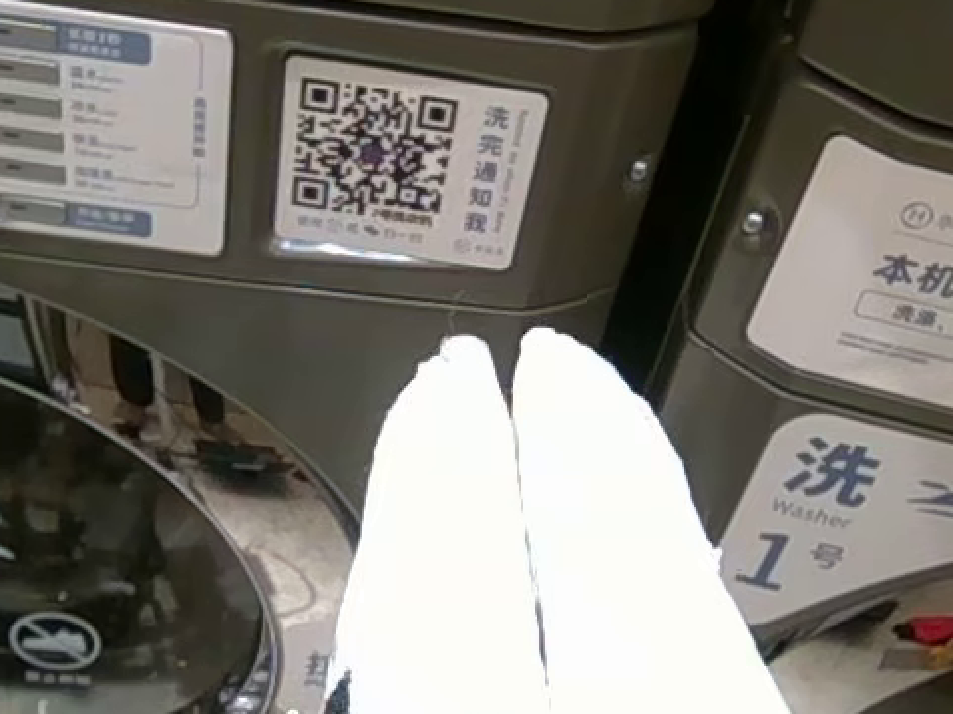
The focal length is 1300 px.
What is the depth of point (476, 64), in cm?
47.9
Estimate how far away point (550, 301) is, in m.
0.567
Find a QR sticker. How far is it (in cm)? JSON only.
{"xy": [408, 146], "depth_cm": 50.8}
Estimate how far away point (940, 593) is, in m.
0.618
